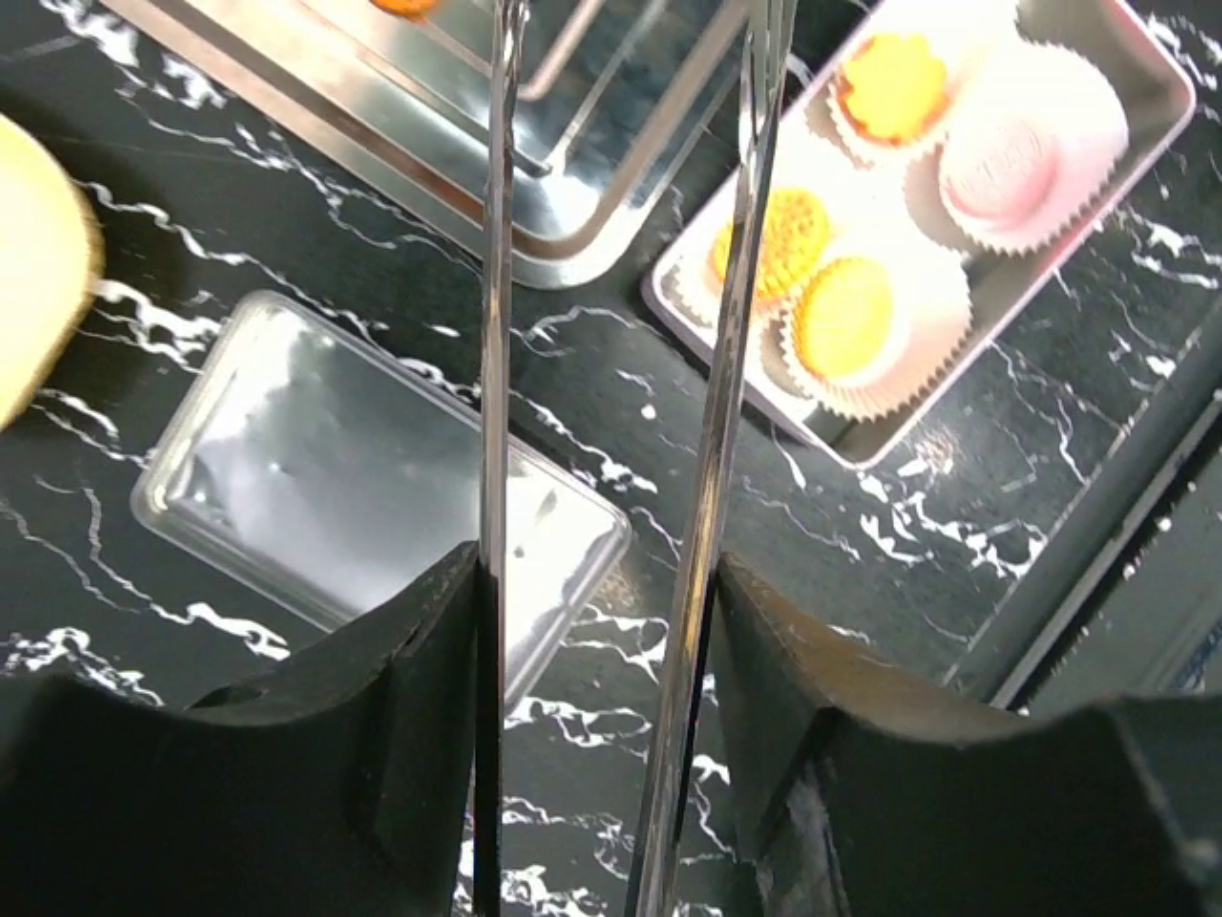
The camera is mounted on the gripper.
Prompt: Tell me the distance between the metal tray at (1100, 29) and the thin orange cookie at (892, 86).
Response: 0.077 m

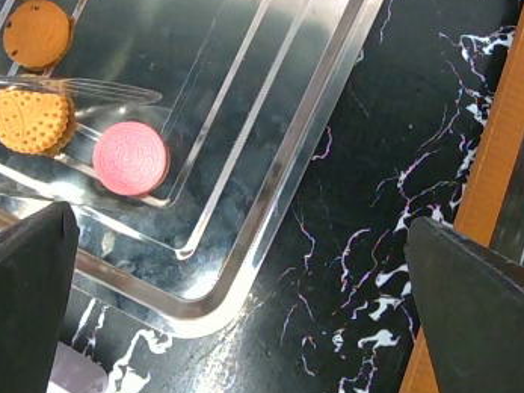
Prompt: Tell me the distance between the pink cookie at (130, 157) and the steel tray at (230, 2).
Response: 0.114 m

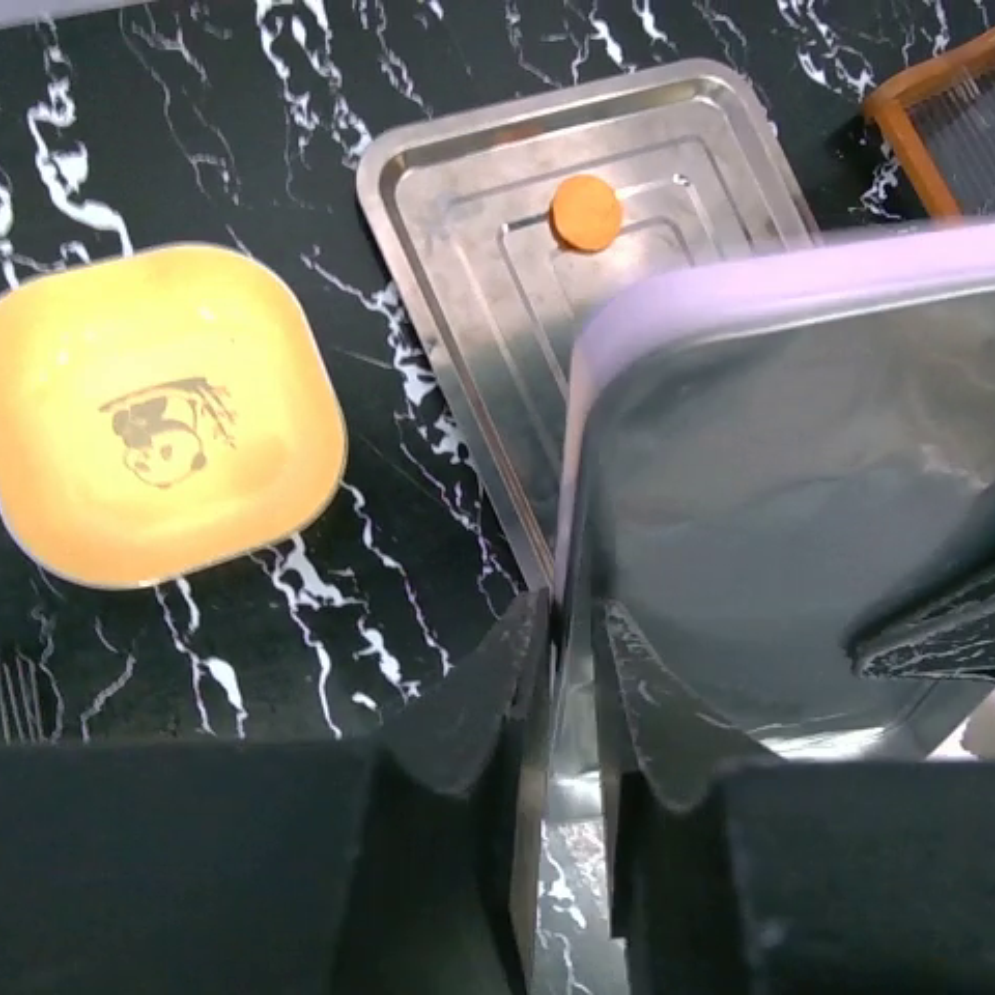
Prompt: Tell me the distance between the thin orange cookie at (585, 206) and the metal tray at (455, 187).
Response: 0.074 m

